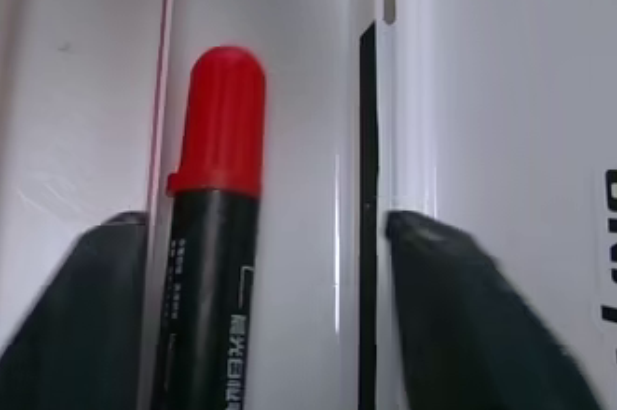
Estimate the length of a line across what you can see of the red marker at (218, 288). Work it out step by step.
Real size ≈ 1.6 cm
Endpoints: (167, 284), (250, 291)
Size in pixels = √((250 − 167)² + (291 − 284)²) = 83 px
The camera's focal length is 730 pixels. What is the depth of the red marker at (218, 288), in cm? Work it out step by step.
Distance from the camera = focal length × real size / size in pixels = 730 × 1.6 / 83 = 14.1 cm
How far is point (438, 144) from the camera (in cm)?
15.5
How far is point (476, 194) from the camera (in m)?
0.14
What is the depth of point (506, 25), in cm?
14.1
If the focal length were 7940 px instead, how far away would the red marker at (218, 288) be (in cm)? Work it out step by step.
Distance from the camera = focal length × real size / size in pixels = 7940 × 1.6 / 83 = 153.1 cm
